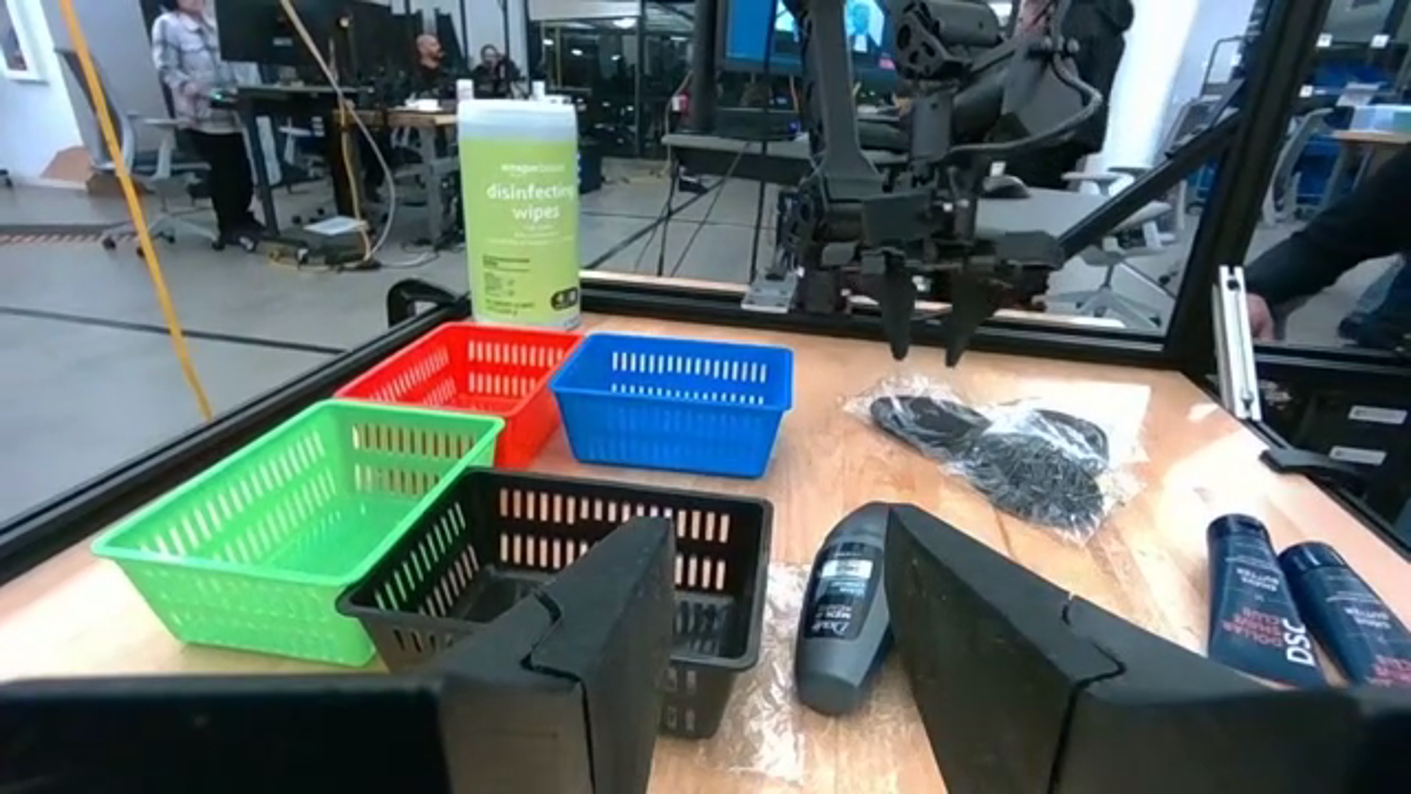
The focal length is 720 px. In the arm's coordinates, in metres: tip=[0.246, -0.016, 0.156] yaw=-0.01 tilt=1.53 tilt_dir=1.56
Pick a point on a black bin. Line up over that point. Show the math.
Black bin: pixel (514, 550)
Spot straight below the gripper: below the image
Error right in the image ~ -0.104 m
Error up in the image ~ 0.219 m
Image right, in the arm's axes = (cos(yaw), sin(yaw)) = (cos(-0.01), sin(-0.01)) = (1.000, -0.010)
Image up, in the arm's axes = (-sin(yaw), cos(yaw)) = (0.010, 1.000)
Move = error right * image right + error up * image up = -0.104 * (1.000, -0.010) + 0.219 * (0.010, 1.000) = (-0.102, 0.220) m
Goal = tip + move = (0.246, -0.016) + (-0.102, 0.220) = (0.144, 0.204) m
Length of the move = sqrt((-0.102)**2 + 0.220**2) = 0.242 m
Lined up to begin with (within 0.02 m)? 0.242 >= 0.02, so no
